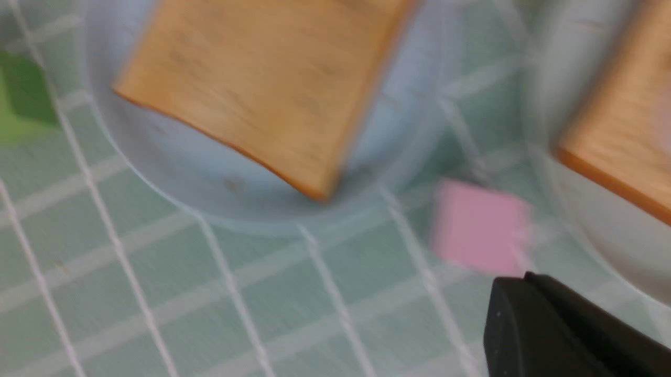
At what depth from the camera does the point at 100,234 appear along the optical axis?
0.250 meters

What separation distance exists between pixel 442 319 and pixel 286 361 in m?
0.082

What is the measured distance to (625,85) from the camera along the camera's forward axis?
220mm

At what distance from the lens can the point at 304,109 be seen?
9.08 inches

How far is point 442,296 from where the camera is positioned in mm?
239

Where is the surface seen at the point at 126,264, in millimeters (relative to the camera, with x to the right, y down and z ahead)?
(-111, 37, 249)

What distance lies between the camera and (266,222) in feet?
0.757

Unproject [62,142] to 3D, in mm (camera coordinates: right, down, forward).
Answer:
(-147, -28, 255)

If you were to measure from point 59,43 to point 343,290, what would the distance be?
0.666ft

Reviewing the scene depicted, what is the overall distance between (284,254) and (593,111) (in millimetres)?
165

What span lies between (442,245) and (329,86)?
0.093 meters

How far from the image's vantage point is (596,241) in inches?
9.13

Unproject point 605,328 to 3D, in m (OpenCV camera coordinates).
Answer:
(0.053, 0.027, 0.094)

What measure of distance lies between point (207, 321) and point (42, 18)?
0.617ft

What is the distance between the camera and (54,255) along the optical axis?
0.251 m

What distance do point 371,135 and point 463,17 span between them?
0.263ft

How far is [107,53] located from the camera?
24.9cm

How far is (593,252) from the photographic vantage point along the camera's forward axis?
8.81 inches
